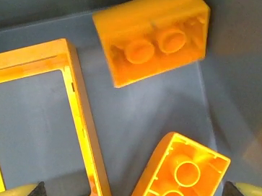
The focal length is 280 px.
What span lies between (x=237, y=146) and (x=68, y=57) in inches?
3.33

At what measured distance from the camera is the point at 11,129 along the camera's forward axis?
15.1cm

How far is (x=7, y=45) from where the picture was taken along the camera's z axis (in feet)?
0.483

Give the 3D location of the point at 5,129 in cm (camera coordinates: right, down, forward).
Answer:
(-6.7, 1.7, 15.1)

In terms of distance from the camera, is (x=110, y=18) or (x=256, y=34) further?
(x=110, y=18)

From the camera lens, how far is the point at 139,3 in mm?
128

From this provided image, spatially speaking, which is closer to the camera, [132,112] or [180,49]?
[180,49]

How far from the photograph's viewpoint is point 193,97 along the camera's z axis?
157mm

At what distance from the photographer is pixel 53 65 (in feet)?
0.470

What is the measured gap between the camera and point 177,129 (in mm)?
158

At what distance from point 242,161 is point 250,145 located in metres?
0.014

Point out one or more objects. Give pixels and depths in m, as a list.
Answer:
- yellow legos [151, 37]: 0.129 m

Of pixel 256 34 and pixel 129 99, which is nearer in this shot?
pixel 256 34

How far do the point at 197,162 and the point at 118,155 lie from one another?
44 mm

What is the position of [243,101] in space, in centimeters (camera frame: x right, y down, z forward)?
(4.5, 0.1, 11.4)

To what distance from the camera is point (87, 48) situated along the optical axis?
151 mm

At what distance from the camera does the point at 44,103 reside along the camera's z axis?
148 mm

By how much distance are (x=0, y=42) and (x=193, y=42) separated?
0.099 metres
